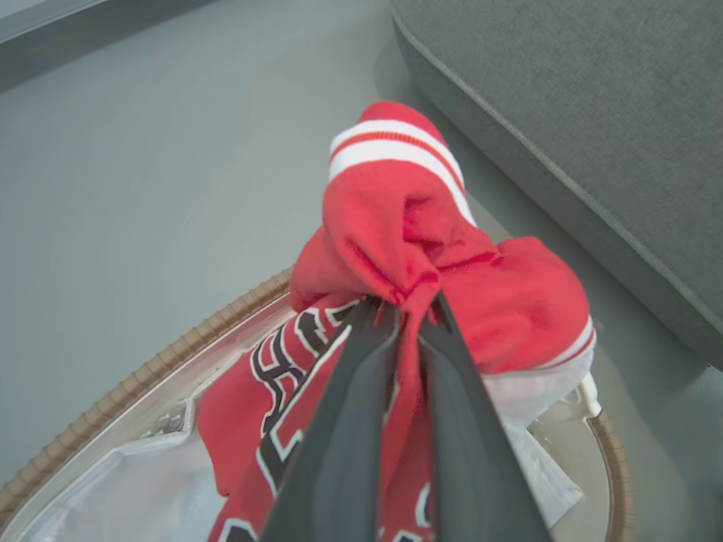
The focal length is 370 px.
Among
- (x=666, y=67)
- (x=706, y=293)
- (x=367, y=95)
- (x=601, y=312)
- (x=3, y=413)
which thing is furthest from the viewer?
(x=367, y=95)

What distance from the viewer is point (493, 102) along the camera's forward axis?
298 millimetres

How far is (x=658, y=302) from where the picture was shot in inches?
12.03

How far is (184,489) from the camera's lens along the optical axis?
224mm

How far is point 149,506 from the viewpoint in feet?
0.71

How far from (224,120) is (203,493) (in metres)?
0.35

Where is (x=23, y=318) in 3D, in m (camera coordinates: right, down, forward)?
(-0.281, 0.040, 0.319)

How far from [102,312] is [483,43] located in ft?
1.27

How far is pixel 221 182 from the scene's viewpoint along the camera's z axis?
37.9 centimetres

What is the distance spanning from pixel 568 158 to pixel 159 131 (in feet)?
1.30

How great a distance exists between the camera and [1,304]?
0.32m

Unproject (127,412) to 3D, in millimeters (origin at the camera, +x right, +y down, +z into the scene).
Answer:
(-116, 70, 191)

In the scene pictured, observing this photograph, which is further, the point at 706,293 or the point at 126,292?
the point at 126,292

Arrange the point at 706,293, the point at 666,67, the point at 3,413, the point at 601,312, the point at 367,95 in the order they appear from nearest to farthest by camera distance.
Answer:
the point at 666,67, the point at 706,293, the point at 3,413, the point at 601,312, the point at 367,95

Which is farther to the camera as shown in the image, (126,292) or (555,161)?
(126,292)

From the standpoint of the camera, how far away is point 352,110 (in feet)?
1.40

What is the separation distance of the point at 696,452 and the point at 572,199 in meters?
0.30

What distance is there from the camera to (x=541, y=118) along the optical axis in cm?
27.1

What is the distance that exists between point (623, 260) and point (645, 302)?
62 millimetres

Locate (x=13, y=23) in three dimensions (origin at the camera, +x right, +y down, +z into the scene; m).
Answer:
(-0.333, -0.236, 0.345)

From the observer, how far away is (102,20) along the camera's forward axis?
0.42m

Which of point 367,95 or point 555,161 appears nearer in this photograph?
point 555,161
